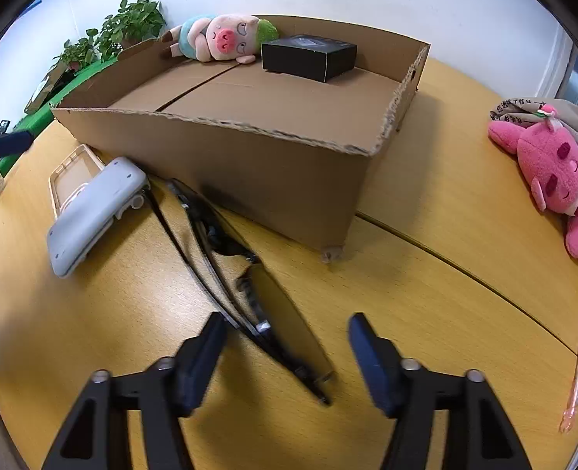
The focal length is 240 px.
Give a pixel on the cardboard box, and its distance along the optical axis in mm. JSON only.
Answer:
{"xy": [251, 157], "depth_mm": 89}

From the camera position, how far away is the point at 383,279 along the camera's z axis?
0.435 ft

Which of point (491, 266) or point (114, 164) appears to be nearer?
point (491, 266)

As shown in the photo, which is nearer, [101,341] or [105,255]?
[101,341]

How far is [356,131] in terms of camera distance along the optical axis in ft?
0.656

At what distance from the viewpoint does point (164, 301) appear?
0.411 ft

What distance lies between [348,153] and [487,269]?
155mm

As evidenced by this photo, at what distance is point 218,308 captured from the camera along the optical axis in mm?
124

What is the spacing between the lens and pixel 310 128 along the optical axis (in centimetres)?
20.0

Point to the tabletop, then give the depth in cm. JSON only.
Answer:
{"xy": [426, 296], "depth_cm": 12.6}

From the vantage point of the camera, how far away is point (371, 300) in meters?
0.126

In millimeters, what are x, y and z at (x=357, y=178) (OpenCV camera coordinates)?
(24, -20, 79)

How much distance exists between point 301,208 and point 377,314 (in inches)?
2.86

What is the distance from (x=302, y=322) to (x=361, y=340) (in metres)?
0.033

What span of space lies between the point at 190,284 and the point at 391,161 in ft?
0.599

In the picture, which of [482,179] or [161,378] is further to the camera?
[482,179]

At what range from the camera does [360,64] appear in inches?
11.78

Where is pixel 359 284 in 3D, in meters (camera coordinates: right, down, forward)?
(0.041, 0.028, 0.131)

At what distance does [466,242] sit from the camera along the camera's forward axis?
5.73 inches

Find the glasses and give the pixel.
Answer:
(247, 293)
